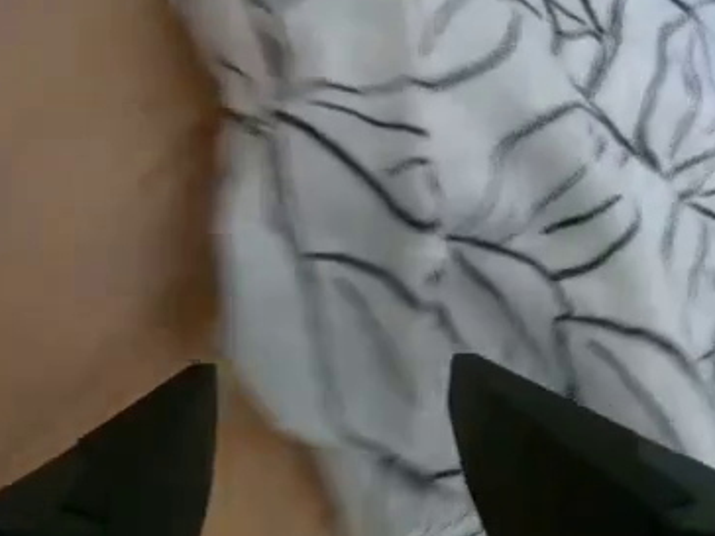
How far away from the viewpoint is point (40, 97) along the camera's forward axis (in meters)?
0.122

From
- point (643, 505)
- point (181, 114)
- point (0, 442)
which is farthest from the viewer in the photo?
point (181, 114)

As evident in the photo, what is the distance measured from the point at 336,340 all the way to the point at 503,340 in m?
0.033

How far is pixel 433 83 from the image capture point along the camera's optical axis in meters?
0.119

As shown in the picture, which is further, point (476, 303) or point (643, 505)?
point (476, 303)

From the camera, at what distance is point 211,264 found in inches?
5.30

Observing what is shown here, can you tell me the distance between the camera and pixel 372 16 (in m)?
0.118

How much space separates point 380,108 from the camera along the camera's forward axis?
115 millimetres

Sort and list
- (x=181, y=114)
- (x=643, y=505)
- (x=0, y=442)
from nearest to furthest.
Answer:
(x=643, y=505), (x=0, y=442), (x=181, y=114)

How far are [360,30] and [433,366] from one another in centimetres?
6.2

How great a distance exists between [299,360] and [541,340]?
47mm

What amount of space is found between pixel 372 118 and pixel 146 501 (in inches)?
2.90

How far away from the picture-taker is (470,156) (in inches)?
4.81

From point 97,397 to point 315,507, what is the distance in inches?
2.05

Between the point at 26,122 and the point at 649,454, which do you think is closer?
the point at 649,454

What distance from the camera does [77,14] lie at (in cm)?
12.9

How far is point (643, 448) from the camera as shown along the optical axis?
0.250ft

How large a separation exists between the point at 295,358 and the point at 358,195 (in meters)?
0.031

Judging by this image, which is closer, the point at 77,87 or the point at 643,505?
the point at 643,505

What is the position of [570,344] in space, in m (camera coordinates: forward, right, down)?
(0.128, 0.040, 0.015)

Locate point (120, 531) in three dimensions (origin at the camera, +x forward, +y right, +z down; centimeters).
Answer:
(6.4, -2.5, 2.8)

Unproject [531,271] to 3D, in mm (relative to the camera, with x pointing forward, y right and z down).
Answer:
(128, 32, 1)

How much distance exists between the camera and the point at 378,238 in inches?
4.45
